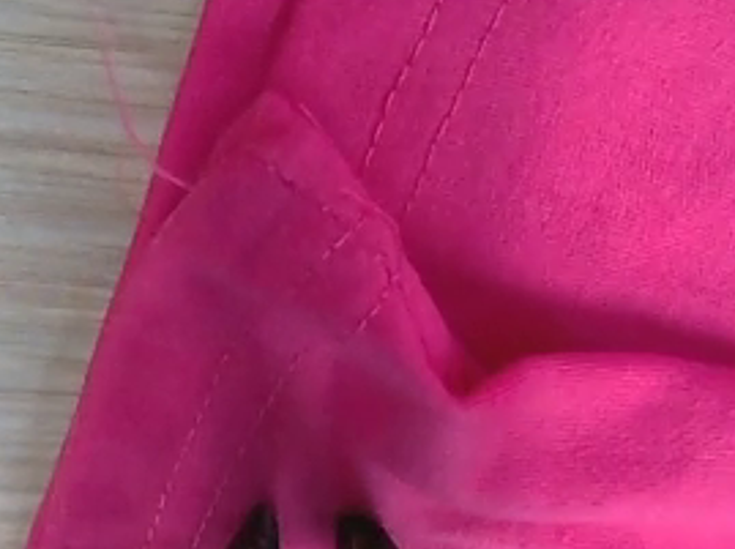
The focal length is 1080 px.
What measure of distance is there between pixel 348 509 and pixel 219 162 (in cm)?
5.3

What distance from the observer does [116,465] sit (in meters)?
0.13

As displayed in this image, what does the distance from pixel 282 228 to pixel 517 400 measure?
0.122 ft

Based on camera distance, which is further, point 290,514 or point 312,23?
point 290,514

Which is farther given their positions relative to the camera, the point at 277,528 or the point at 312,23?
the point at 277,528

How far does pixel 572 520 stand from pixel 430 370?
34mm

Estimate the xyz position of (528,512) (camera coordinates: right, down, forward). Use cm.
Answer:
(2.2, 3.2, 14.2)

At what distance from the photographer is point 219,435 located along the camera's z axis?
133 mm

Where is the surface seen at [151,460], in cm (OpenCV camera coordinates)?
(-2.7, 2.4, 13.4)

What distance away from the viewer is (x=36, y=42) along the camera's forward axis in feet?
0.36

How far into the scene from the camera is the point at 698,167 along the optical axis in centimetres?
12.4

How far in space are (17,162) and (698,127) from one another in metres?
0.07

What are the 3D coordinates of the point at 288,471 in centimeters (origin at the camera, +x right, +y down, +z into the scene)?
(-1.0, 2.6, 13.8)

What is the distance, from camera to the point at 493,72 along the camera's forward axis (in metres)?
0.12

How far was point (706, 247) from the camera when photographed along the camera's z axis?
129 millimetres

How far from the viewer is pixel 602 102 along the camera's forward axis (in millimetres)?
119

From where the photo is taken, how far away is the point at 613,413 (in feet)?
0.44

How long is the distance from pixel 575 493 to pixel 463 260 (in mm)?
37

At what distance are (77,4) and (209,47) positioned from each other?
1.3 cm

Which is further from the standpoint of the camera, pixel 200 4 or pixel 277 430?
pixel 277 430

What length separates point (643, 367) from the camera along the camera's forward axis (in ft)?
0.44
